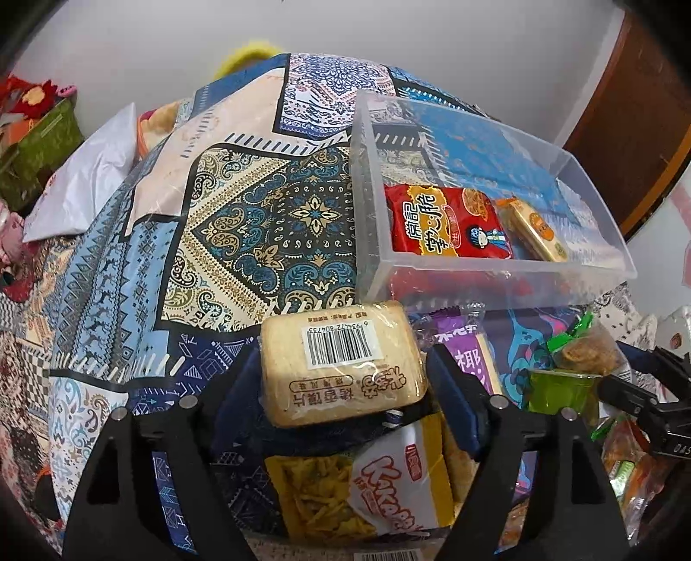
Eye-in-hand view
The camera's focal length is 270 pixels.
measured distance the surface at [462, 394] to the surface at [282, 174]	233 millimeters
the surface at [204, 221] to the surface at [515, 379] dist	268 millimeters
depth diff the surface at [282, 174] - the surface at [515, 379]	92 millimeters
